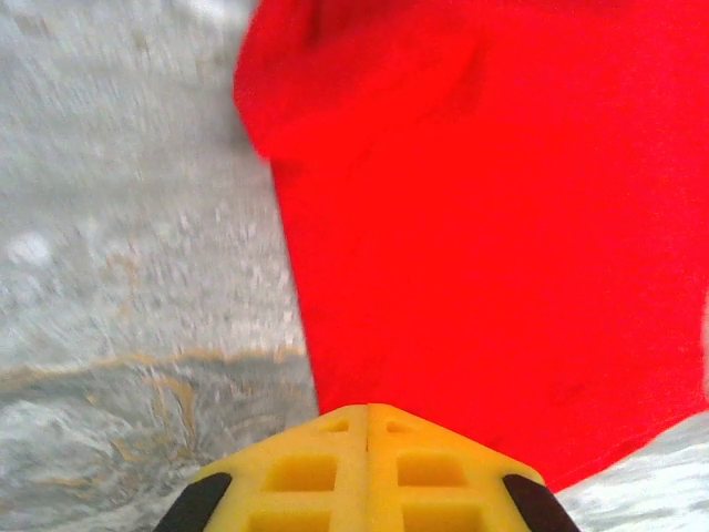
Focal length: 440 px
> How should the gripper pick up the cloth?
Pinch a raised fold or edge.
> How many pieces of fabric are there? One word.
One
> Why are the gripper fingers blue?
They aren't blue; they're yellow.
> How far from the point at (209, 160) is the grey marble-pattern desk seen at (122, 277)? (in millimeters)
50 millimeters
